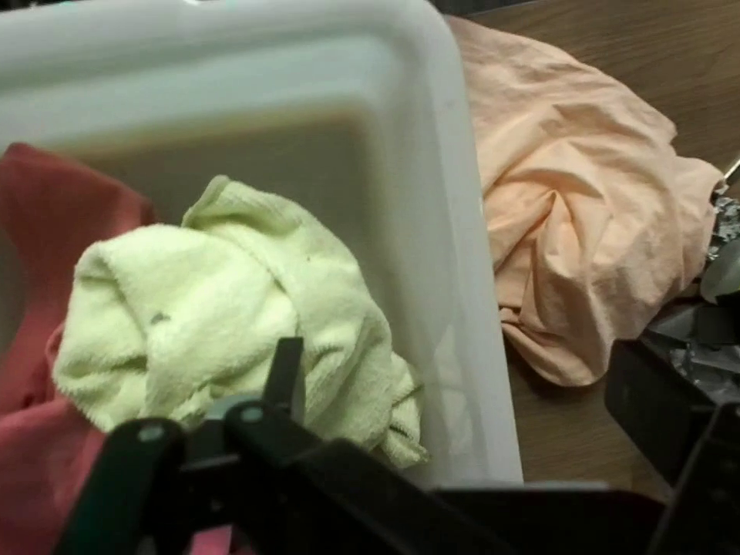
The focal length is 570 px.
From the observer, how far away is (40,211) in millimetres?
269

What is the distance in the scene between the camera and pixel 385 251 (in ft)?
1.02

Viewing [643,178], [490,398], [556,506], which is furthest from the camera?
[643,178]

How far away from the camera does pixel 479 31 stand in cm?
56.8

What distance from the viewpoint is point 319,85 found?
0.931 feet

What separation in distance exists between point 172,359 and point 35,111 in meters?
0.15

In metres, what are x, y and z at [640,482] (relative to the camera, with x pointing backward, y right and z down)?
(-0.643, 0.303, 0.230)

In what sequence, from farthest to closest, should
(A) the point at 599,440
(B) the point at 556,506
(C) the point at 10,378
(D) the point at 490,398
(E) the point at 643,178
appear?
(A) the point at 599,440
(E) the point at 643,178
(C) the point at 10,378
(D) the point at 490,398
(B) the point at 556,506

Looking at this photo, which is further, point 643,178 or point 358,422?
point 643,178

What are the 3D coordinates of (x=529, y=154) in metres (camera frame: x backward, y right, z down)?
(-0.566, 0.158, -0.122)

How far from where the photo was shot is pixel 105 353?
22.1 centimetres

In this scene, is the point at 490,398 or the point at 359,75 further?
the point at 359,75

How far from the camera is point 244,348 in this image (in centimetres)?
22.0

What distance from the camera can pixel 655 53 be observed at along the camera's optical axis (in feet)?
1.94

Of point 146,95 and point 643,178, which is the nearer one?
point 146,95

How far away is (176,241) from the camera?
233 mm

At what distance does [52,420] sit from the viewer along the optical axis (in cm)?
23.0

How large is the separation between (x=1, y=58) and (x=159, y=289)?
0.324ft

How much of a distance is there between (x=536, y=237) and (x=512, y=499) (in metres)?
0.48

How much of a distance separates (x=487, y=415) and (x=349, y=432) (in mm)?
80

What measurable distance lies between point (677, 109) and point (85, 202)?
58.2 cm

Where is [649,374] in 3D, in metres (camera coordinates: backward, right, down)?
(-0.140, 0.068, 0.024)

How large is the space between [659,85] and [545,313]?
0.881 ft
